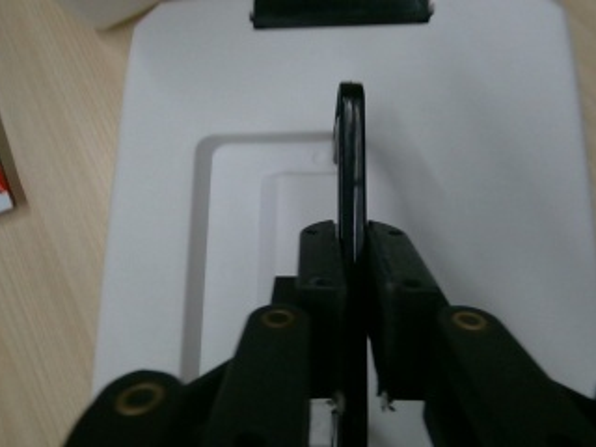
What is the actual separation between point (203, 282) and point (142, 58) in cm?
9.3

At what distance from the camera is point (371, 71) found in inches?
5.97

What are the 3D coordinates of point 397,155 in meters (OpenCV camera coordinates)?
(0.037, -0.025, 0.148)

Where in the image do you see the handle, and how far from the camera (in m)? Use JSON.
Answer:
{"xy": [352, 140], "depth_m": 0.096}

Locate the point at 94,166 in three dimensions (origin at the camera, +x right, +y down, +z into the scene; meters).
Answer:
(-0.093, -0.026, 0.187)

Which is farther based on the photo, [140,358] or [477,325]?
[140,358]

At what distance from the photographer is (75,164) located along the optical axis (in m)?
0.188

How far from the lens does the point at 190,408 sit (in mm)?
59

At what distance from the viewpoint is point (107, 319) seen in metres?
0.147

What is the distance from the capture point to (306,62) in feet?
0.507

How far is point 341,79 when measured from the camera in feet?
0.499

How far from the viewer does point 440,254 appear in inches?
5.54

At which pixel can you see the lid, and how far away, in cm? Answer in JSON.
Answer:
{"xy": [475, 151], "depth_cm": 14.5}

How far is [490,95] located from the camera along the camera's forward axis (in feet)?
0.481

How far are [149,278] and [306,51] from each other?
10.4cm

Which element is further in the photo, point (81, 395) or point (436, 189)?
point (81, 395)

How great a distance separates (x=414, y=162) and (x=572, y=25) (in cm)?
10.6

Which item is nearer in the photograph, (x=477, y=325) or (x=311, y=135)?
(x=477, y=325)

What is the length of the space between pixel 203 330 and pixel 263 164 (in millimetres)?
64
